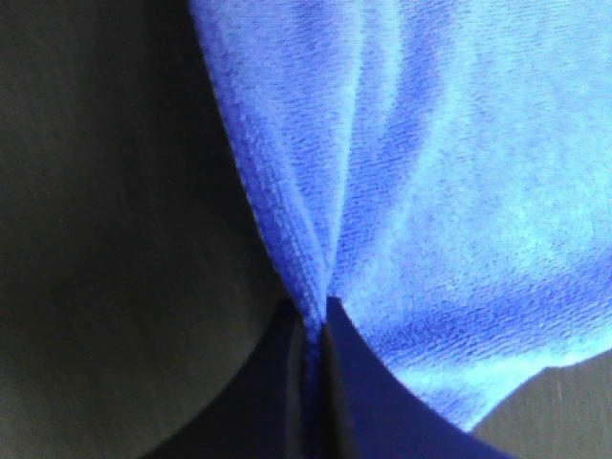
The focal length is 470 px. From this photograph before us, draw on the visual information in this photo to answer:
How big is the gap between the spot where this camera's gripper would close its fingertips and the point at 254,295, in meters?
0.03

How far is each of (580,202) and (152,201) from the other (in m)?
0.14

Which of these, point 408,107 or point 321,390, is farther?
point 408,107

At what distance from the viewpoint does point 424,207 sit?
0.15 m

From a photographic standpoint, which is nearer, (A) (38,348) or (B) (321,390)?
(B) (321,390)

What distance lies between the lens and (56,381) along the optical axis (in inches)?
5.22

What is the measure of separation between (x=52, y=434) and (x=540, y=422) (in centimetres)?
18.4

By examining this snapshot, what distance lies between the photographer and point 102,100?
120 mm

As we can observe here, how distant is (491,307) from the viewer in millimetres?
156

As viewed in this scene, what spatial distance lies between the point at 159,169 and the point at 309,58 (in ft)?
0.17

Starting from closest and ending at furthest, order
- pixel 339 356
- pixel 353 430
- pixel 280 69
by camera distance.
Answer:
pixel 353 430, pixel 339 356, pixel 280 69

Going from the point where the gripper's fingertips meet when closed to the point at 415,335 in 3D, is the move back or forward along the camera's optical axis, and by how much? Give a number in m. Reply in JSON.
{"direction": "forward", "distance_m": 0.029}

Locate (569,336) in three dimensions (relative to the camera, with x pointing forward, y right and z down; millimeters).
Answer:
(165, 92, 44)

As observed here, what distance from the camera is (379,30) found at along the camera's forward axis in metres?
0.13

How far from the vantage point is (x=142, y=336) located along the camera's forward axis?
0.14m

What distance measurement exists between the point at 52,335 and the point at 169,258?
0.04 metres

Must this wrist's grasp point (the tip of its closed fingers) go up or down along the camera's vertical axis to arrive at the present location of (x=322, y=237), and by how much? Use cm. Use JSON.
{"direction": "up", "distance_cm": 2.3}

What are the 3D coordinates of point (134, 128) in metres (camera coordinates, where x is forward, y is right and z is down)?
(0.124, -0.044, -0.021)

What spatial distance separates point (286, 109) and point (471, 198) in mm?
66

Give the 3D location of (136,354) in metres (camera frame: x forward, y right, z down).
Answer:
(0.138, -0.049, 0.042)

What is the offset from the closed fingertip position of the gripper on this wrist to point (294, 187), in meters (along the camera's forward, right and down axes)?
(0.009, -0.003, -0.037)

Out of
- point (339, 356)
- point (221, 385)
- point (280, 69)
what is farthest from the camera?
point (221, 385)

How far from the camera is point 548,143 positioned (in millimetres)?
155

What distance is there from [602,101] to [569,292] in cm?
6.5

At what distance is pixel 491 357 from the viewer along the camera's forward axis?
0.16 metres

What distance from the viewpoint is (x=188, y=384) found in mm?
145

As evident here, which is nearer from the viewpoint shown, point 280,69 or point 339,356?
point 339,356
